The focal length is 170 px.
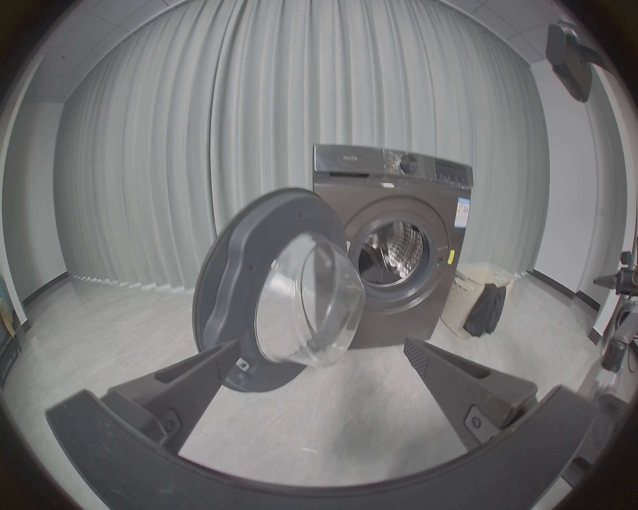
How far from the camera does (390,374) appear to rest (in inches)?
23.85

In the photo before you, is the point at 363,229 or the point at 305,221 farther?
the point at 363,229

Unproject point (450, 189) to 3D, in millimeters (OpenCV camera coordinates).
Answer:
(457, -229, 486)

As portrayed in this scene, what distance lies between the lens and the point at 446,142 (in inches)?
35.29

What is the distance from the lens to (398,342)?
2.374ft

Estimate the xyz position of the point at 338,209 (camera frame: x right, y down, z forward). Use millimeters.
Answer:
(60, -141, 521)

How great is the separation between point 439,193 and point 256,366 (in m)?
0.70

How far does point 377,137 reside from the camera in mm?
866

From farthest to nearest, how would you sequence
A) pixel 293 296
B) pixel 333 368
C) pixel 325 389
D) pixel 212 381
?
pixel 333 368, pixel 325 389, pixel 293 296, pixel 212 381

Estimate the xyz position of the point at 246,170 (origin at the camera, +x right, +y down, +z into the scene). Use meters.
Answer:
(-0.433, -0.508, 0.923)

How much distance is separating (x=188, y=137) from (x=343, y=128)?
0.97 m

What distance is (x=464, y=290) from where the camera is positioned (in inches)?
27.99

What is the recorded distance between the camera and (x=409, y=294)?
633mm

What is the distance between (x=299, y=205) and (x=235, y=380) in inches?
12.09

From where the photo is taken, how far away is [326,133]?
34.97 inches

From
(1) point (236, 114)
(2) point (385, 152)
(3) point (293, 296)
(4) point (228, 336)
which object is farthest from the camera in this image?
(1) point (236, 114)

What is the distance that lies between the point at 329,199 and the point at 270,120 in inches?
29.31

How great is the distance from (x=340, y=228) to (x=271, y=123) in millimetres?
844

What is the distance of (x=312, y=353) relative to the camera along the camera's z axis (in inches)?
9.94

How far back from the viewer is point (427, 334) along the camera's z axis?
2.351 ft

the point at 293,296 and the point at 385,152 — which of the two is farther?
the point at 385,152

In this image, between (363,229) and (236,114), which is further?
(236,114)

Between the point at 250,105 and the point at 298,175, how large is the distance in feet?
1.77
